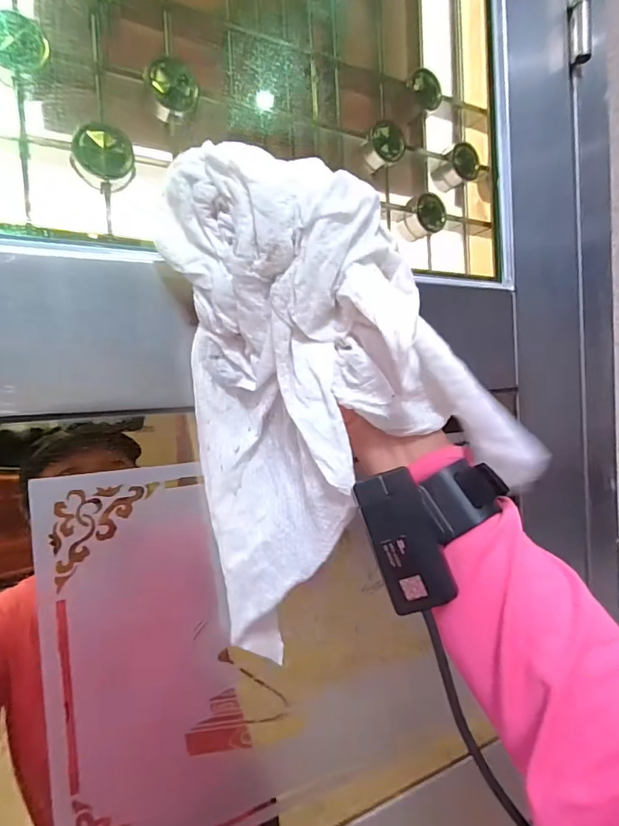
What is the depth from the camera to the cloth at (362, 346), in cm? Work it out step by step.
Edges: (205, 143), (280, 663)
Physical span across the line of sight ≈ 31.1 cm
Span in the image = √((280 - 205)² + (663 - 143)²) = 525 px
Focal length ≈ 450 px
Depth = focal length × physical span / span in the image = 450 × 31.1 / 525 = 26.7 cm
